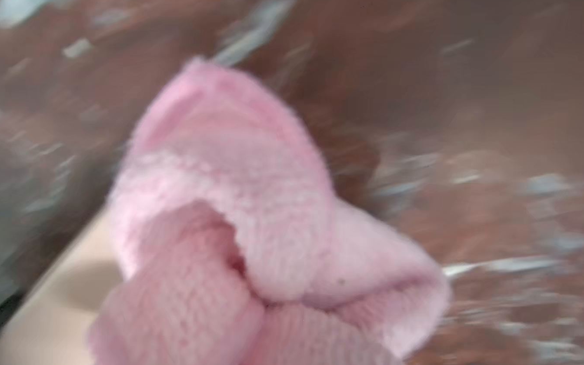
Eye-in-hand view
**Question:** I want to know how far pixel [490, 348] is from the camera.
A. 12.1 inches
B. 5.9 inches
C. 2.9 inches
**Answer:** B

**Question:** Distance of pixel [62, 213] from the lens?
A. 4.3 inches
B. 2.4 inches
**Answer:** A

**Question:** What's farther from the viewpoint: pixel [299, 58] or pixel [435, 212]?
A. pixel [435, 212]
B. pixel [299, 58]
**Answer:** A

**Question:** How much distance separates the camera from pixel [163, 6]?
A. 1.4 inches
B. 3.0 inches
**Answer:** B

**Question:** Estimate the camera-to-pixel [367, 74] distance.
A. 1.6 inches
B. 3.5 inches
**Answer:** B

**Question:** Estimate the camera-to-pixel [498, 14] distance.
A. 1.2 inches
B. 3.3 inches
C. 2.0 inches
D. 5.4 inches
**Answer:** B

